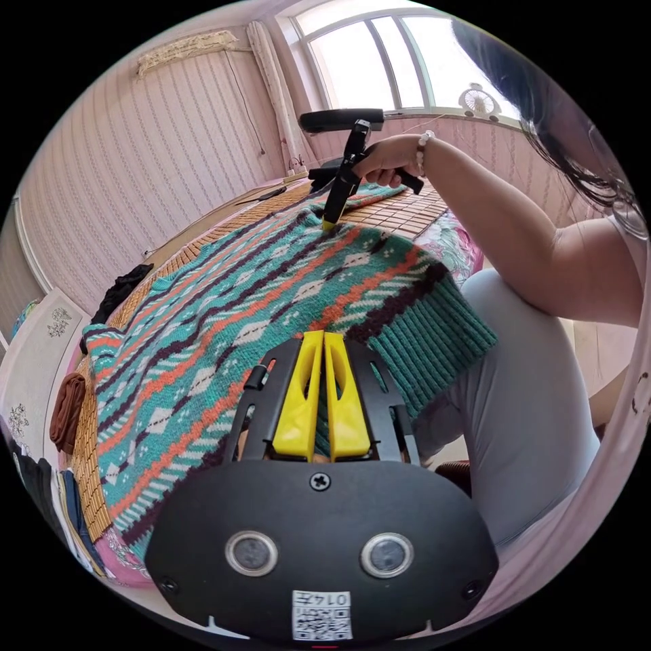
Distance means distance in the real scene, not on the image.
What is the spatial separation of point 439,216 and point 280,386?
1.434 feet

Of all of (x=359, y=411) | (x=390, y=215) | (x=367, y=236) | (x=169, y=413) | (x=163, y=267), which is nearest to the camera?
(x=359, y=411)

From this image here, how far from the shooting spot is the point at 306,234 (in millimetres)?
322

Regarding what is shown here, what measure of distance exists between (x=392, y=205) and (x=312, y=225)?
21.3cm

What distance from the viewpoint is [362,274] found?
221mm

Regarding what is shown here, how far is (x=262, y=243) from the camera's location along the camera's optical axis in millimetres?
345

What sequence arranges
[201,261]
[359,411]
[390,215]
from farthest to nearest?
[201,261], [390,215], [359,411]

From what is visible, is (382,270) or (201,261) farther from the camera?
(201,261)

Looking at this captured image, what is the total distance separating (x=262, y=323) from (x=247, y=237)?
12.85 inches

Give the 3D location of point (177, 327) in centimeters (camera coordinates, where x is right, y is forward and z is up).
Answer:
(-23.7, 24.8, 0.8)

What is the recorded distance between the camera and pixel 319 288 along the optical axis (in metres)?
0.219

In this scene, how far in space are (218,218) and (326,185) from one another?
2.872 feet

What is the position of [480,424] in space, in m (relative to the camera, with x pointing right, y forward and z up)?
(0.186, 0.172, -0.111)

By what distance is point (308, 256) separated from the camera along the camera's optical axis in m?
0.276

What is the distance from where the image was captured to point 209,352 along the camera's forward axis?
0.198 m

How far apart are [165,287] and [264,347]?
1.485ft

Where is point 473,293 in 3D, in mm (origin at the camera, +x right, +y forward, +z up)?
(195, 208, 52)

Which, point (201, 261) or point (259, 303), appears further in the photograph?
point (201, 261)

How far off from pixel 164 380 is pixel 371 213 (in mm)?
485

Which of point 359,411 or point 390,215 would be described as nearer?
point 359,411

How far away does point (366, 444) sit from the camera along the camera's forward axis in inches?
2.43

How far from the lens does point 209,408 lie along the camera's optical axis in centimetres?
15.6

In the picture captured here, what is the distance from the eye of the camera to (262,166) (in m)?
1.585
